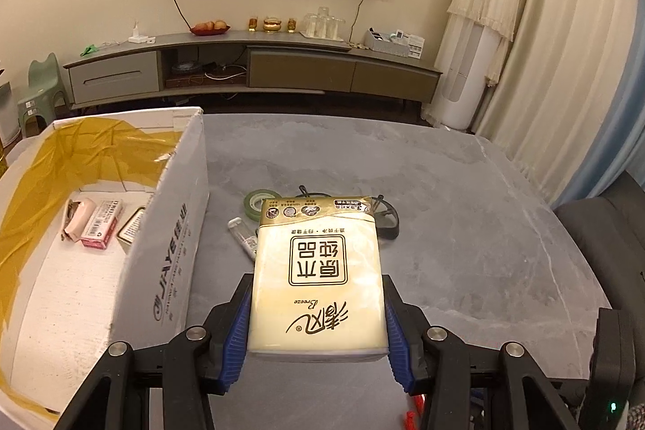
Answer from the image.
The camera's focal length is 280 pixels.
- object width the cream tissue pack at (317, 294): 5 centimetres
